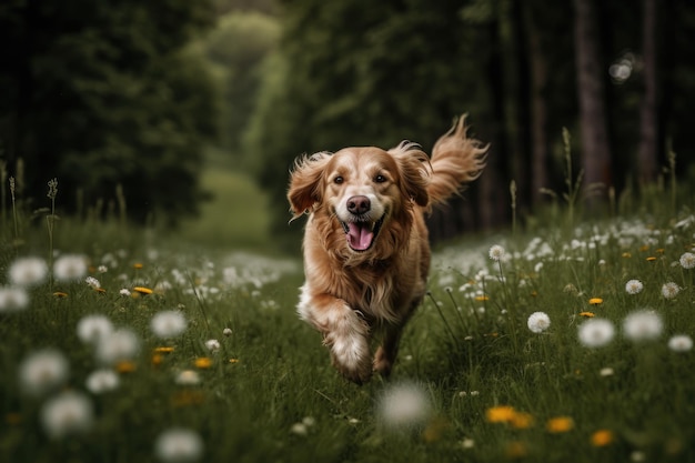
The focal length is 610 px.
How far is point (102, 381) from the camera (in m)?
1.860
